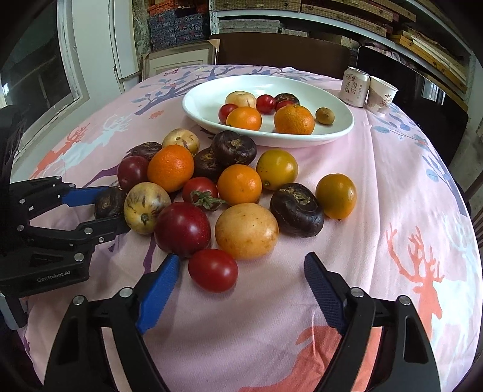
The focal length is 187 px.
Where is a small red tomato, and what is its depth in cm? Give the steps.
Location: (213, 269)
Endpoints: (196, 252), (232, 287)
Size in pixels = √((232 − 196)² + (287 − 252)²) = 50 px
True size ≈ 3.0 cm
Distance = focal length × true size ÷ size in pixels = 187 × 3.0 ÷ 50 = 11.2 cm
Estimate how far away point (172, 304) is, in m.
0.11
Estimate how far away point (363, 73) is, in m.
0.26
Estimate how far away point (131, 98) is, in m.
0.36
